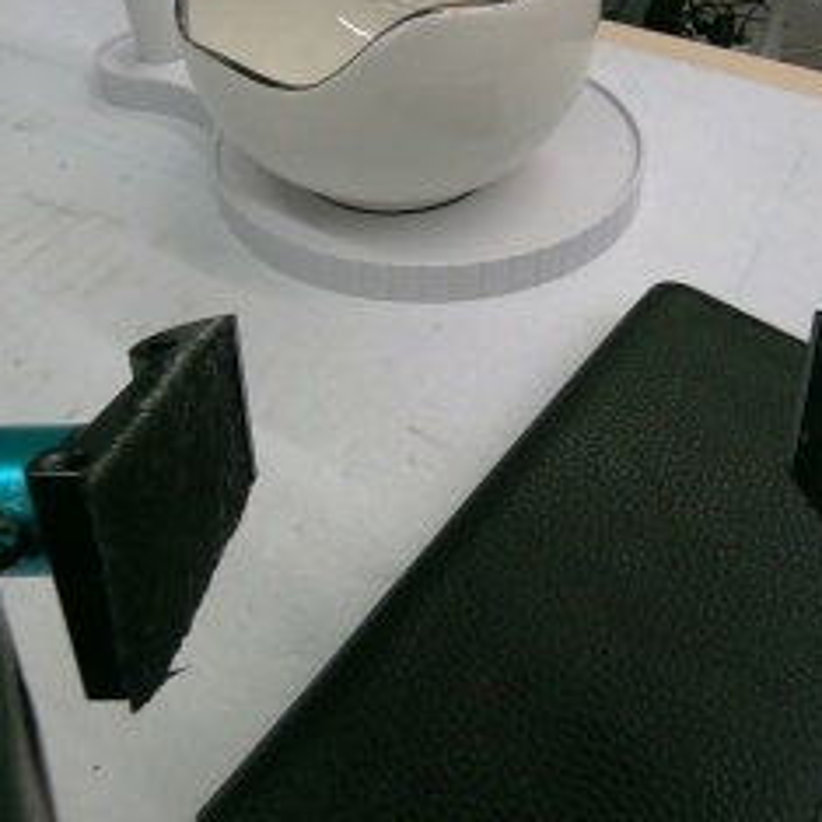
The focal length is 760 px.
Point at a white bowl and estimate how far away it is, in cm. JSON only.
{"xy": [393, 89], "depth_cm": 20.1}
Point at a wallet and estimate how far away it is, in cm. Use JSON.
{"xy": [606, 662], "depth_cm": 15.3}
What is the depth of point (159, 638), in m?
0.08
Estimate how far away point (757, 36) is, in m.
1.81
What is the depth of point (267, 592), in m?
0.18
